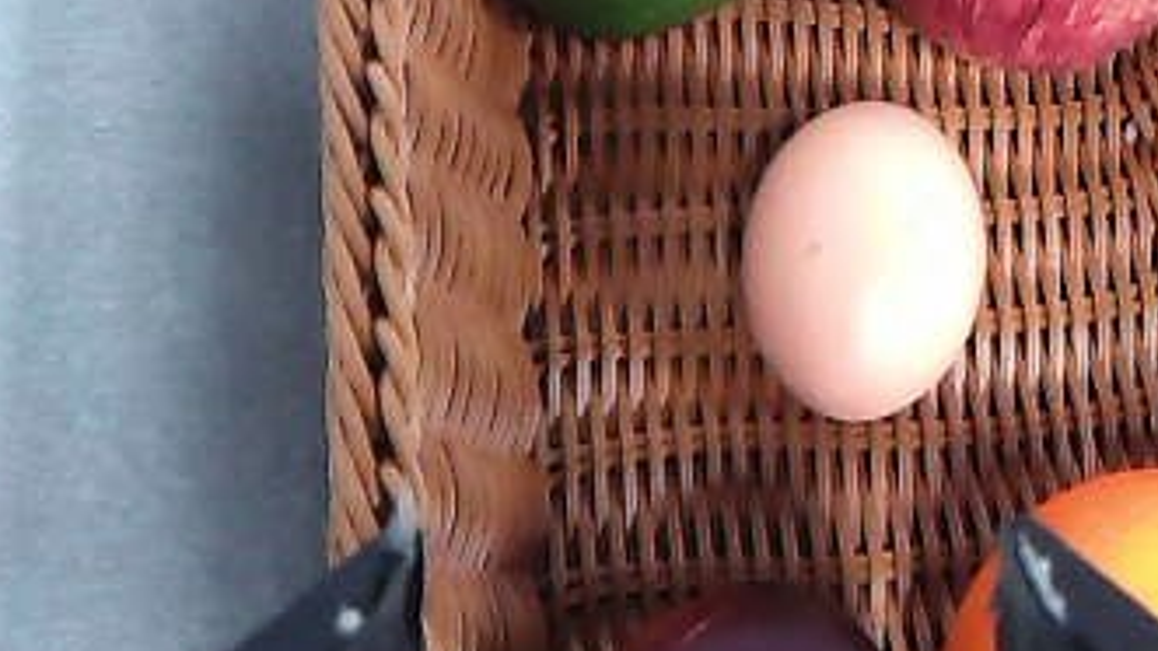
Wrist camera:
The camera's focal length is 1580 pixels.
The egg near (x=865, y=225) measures 1.7 in across.
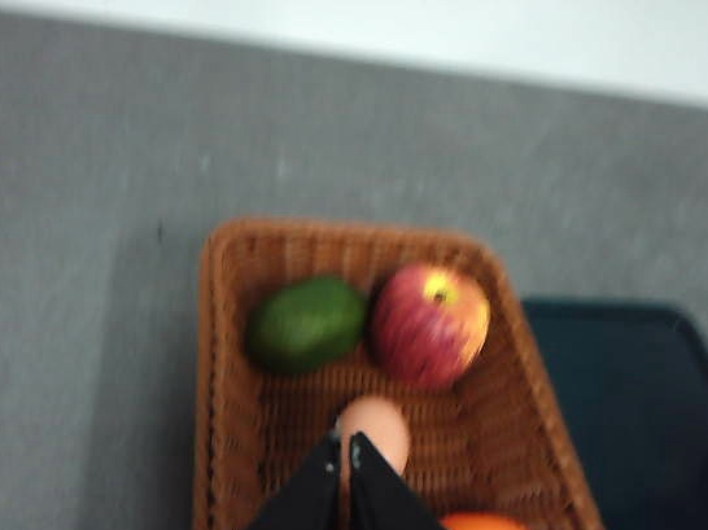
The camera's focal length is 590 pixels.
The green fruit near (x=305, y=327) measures 2.0 in across.
